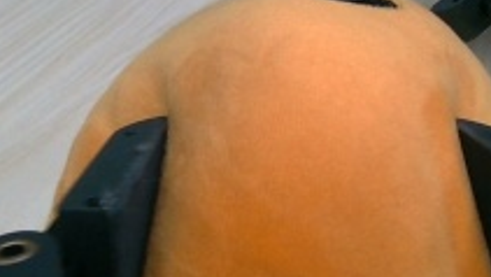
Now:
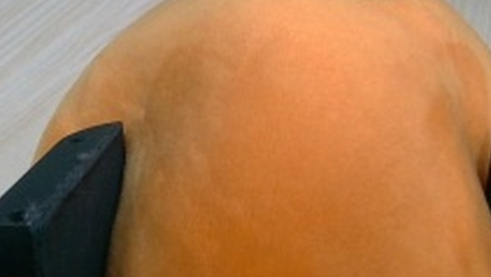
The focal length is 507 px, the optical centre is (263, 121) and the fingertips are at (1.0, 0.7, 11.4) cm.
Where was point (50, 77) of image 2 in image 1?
[70, 94]
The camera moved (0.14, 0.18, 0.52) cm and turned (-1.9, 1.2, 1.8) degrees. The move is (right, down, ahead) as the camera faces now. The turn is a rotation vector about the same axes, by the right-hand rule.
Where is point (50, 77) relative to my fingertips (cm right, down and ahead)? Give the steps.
In image 1: (70, 94)
Lens distortion: small
Corrected for the turn = (70, 94) rotated by (1.9, -1.2, -1.8) degrees = (56, 83)
Disparity in x = 56 - 50 = 6 px, too small to triangulate
Estimated depth ≈ 22.4 cm
Right of the camera = (x - centre x) · depth / focal length = (50 - 263) · 22.4 / 507 = -9.4 cm
Down from the camera = (y - centre y) · depth / focal length = (77 - 121) · 22.4 / 507 = -1.9 cm
From the fingertips = (right, down, depth) - fingertips = (-9.4, -1.9, 22.4) - (1.0, 0.7, 11.4) = (-10.4, -2.6, 11.0) cm
Would the fingertips close on that exact spot? no
